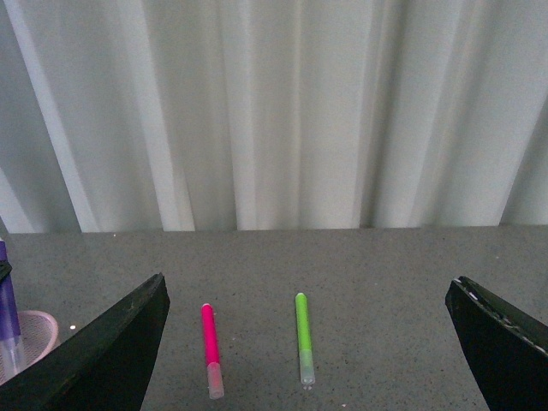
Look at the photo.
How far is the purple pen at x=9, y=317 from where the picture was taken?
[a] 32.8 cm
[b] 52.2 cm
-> [a] 32.8 cm
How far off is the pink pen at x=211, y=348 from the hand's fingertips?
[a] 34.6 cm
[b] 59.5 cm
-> [a] 34.6 cm
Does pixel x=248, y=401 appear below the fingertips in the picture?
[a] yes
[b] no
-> [a] yes
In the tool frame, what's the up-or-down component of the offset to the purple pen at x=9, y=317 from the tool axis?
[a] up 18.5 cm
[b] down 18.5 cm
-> [b] down 18.5 cm
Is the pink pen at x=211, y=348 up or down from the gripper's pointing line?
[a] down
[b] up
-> [a] down
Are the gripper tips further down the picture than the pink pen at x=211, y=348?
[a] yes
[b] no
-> [b] no
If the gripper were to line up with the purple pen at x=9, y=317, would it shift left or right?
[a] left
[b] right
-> [a] left
